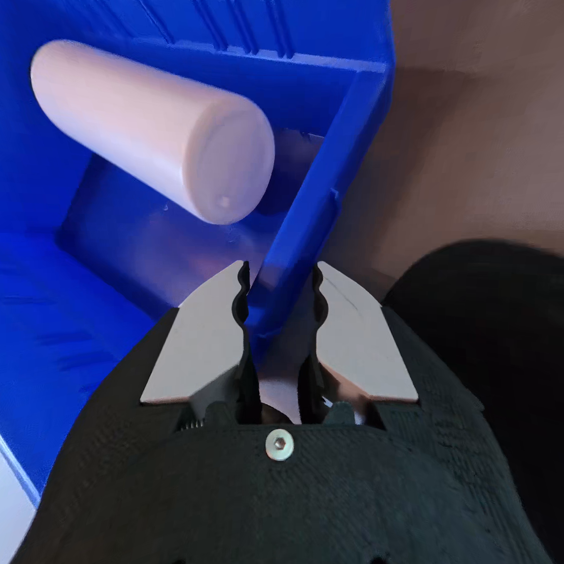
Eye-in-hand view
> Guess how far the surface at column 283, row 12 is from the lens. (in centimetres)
roughly 11.1 centimetres
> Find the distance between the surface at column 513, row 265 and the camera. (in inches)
roughly 4.3 inches
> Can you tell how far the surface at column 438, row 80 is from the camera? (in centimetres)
roughly 14.7 centimetres
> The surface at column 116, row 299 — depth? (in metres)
roughly 0.209 metres
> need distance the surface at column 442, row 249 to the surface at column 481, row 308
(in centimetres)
roughly 3.4 centimetres
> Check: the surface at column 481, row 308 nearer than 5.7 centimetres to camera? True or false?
false
